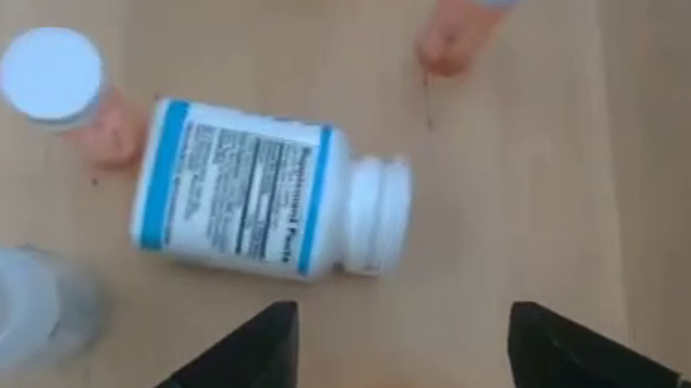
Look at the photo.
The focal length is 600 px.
<question>If the photo were cut vertically halfway between the white bottle at (261, 203) and the pink bottle at (52, 78), would the pink bottle at (52, 78) be on the left or right piece?</question>
<answer>Left.</answer>
<question>Pulling the pink bottle at (52, 78) toward the side edge of the photo it's farthest from: right or left?</question>
<answer>Right.</answer>
